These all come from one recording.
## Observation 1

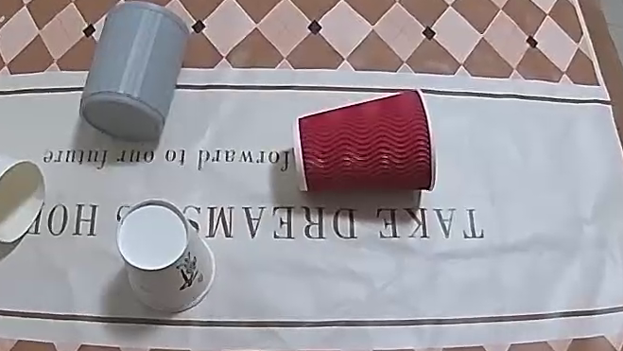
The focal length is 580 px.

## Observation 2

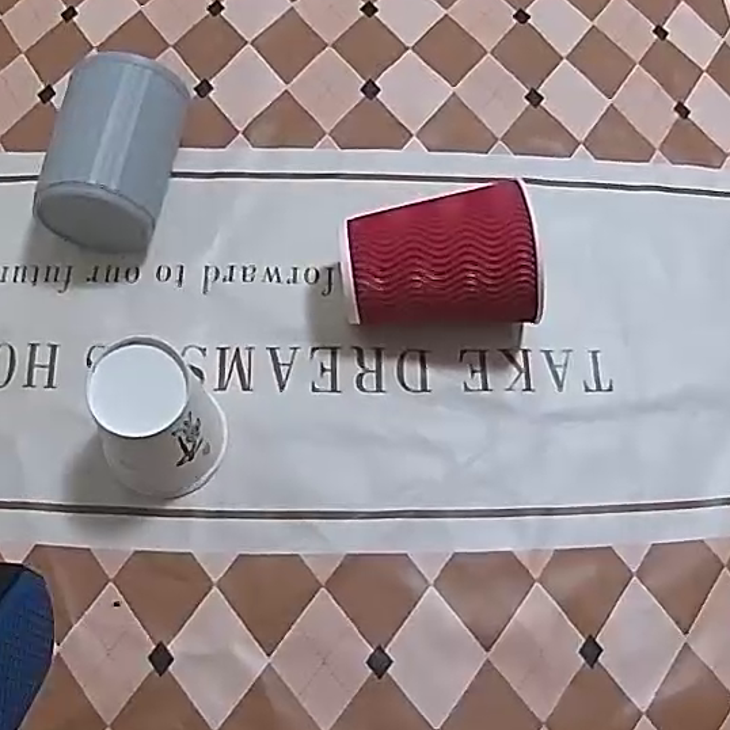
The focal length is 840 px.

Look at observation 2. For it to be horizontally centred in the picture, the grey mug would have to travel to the right.
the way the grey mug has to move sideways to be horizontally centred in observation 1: right.
